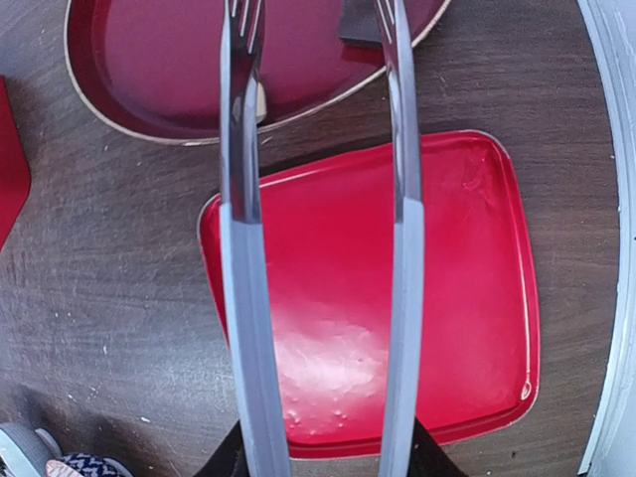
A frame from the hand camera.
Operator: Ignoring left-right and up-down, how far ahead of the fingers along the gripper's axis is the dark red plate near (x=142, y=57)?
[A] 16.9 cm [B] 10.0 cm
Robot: A
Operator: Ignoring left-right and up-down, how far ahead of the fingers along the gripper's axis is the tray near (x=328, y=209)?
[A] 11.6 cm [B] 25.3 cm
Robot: A
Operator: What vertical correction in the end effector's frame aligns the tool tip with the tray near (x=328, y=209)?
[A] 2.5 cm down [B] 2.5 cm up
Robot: B
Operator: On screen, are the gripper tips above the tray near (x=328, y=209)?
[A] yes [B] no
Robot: B
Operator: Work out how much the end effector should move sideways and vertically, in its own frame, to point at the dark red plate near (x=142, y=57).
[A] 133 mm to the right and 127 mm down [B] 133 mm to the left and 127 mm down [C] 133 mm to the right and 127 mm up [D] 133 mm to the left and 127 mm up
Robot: D
